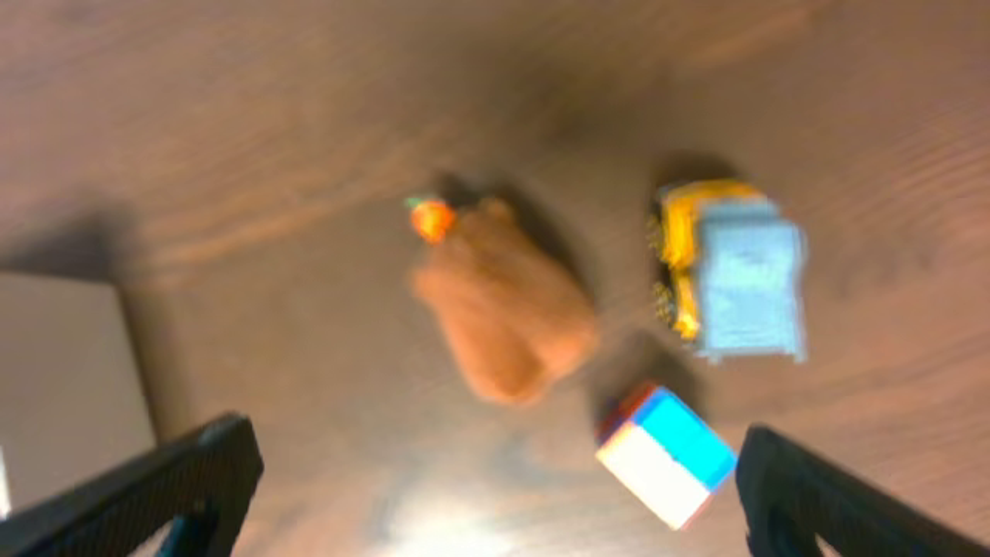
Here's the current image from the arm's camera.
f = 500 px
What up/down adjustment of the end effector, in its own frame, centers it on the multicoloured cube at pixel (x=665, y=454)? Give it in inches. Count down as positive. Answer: 4.8
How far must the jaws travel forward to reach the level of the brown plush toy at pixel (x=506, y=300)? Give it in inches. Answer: 6.3
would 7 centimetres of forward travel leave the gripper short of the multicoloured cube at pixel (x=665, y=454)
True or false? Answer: True
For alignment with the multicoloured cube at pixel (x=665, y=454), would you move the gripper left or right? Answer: right
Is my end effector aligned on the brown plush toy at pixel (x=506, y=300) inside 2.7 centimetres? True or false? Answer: False
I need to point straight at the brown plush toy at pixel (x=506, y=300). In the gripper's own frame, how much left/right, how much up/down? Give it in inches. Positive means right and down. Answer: (0.3, 1.9)
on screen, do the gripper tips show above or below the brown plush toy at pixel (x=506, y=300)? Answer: Below
